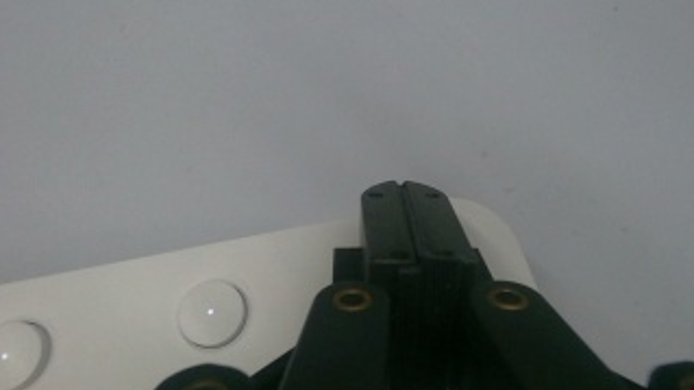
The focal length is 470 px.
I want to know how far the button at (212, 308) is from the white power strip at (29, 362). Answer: Looks like 38 millimeters.
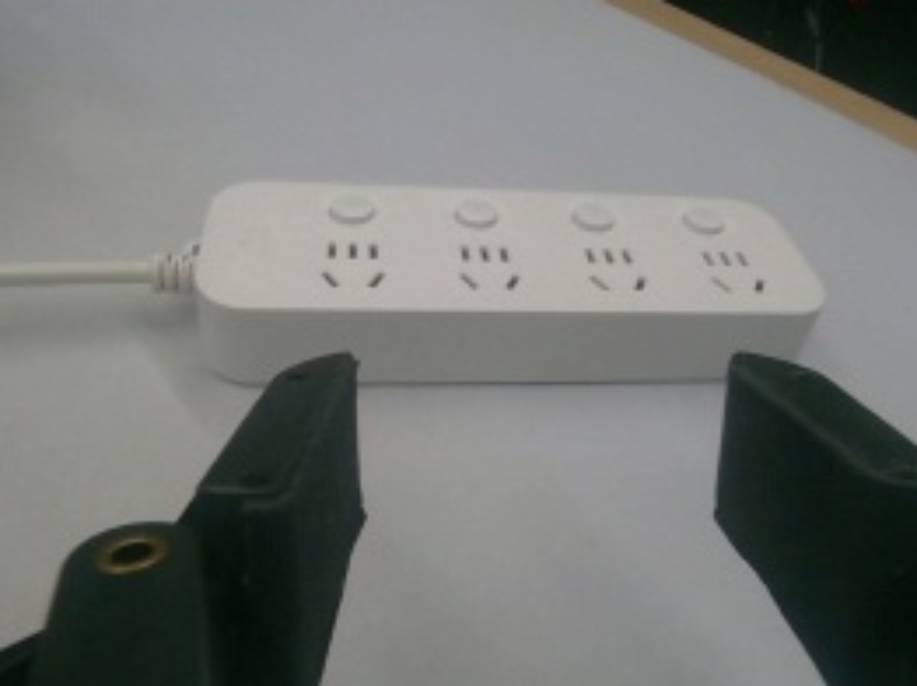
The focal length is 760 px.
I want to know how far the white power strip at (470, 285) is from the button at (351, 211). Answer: Looks like 49 millimeters.
